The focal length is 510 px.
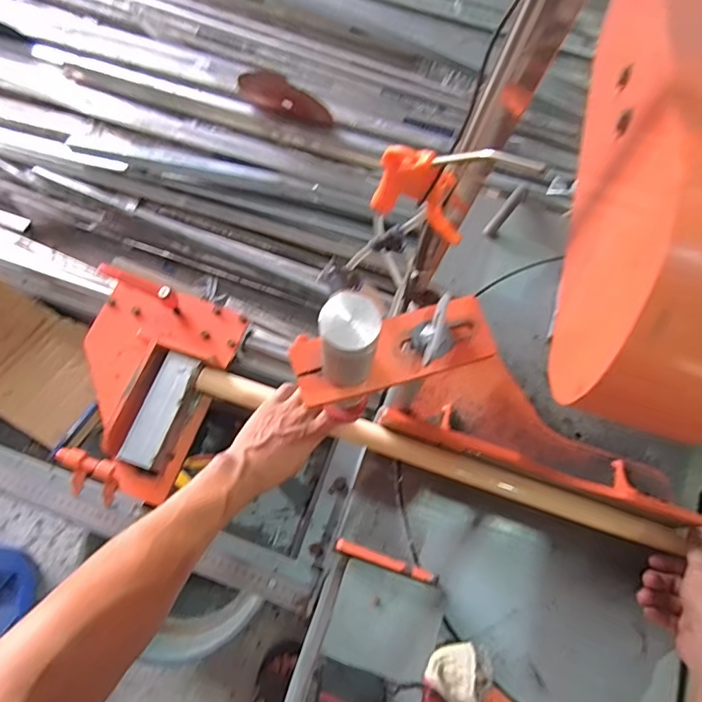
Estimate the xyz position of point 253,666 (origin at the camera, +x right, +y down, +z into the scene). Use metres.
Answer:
(-0.218, 0.709, 1.140)

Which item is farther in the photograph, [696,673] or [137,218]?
[137,218]

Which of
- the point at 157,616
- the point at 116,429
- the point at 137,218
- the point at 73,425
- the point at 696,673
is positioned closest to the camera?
the point at 157,616

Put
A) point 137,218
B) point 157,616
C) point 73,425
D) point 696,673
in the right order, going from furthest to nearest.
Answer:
point 137,218, point 73,425, point 696,673, point 157,616

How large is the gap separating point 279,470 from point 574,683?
370 mm

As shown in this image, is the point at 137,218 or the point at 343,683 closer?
the point at 343,683

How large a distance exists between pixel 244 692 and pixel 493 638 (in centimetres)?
85.3

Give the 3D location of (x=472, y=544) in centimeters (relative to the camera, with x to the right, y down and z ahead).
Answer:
(13.4, 21.3, 55.8)

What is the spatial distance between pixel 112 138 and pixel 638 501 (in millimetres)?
1586

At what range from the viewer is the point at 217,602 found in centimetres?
117.2

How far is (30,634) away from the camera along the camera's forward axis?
30.8cm

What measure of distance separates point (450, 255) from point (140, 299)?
407 mm

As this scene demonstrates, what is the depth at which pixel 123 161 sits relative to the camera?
147.7 centimetres

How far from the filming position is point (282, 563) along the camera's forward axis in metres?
0.599

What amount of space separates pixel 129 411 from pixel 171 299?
0.460 feet

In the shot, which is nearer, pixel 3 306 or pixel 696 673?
pixel 696 673

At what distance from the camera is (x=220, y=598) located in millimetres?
1179

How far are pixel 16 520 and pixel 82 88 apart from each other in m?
1.255

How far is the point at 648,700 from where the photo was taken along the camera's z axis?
507 mm

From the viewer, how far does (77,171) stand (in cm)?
149.4

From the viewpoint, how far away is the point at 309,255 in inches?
54.66

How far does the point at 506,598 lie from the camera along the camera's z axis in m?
0.541

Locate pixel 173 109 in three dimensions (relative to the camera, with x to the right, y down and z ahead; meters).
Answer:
(-0.517, -0.702, 1.475)
